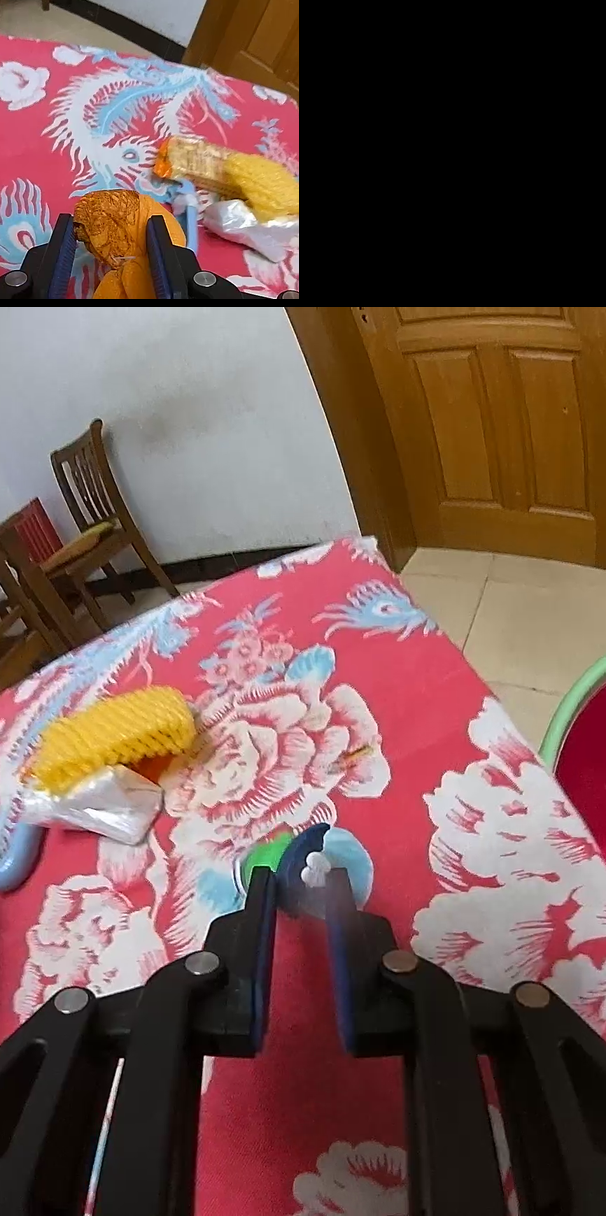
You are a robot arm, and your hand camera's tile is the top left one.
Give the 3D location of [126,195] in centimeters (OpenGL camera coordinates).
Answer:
(-1.0, -2.1, -12.8)

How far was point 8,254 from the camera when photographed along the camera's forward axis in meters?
0.148

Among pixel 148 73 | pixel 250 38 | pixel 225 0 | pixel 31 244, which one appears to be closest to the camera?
pixel 31 244

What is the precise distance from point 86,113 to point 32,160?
72 mm

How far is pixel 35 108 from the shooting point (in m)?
0.236

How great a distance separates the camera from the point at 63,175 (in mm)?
201

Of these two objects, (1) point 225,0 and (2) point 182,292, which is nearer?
(2) point 182,292

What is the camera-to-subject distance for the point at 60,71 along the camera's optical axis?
0.283 meters

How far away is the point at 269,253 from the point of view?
19.9 centimetres

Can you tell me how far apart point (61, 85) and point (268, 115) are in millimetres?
256

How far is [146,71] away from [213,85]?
9.1 cm

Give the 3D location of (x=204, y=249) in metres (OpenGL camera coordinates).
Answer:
(0.040, -0.070, -0.196)

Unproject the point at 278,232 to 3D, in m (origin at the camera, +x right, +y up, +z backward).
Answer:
(0.095, -0.059, -0.193)

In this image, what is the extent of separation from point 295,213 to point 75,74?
24.1 cm

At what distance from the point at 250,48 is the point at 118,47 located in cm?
72.4

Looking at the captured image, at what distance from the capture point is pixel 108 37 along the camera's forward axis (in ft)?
5.109

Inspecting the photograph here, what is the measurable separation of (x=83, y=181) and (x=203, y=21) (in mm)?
1322

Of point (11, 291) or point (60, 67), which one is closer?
point (11, 291)

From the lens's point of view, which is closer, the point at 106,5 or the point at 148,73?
the point at 148,73

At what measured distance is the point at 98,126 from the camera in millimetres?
245

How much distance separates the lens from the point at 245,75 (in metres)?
1.558

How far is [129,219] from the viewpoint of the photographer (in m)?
0.120

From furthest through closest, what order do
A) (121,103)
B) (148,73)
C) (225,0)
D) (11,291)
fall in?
(225,0) > (148,73) > (121,103) > (11,291)
